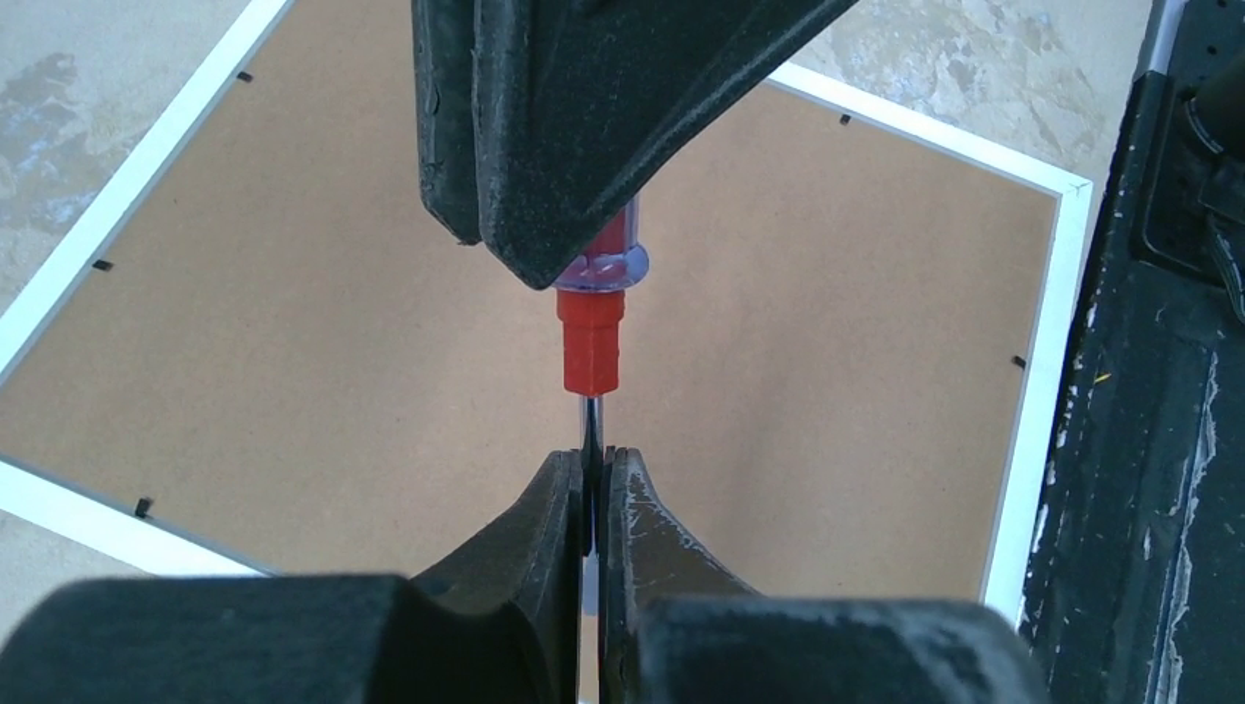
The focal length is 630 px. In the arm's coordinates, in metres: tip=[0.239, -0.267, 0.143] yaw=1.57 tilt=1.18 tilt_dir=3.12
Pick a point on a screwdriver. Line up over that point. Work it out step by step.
Screwdriver: at (590, 338)
Where the gripper would land: (598, 464)
Offset right in the picture ≈ -0.002 m
Offset up in the picture ≈ 0.013 m
Picture right, in the arm's axes = (cos(yaw), sin(yaw)) = (cos(1.57), sin(1.57)) = (0.001, 1.000)
Picture up, in the arm's axes = (-sin(yaw), cos(yaw)) = (-1.000, 0.001)
Move = offset right × picture right + offset up × picture up = -0.002 × (0.001, 1.000) + 0.013 × (-1.000, 0.001) = (-0.013, -0.002) m
New position = tip + move = (0.239, -0.267) + (-0.013, -0.002) = (0.226, -0.269) m
Distance to move = √((-0.013)² + (-0.002)²) = 0.013 m
Already lined up (within 0.02 m)? 0.013 < 0.02, so yes
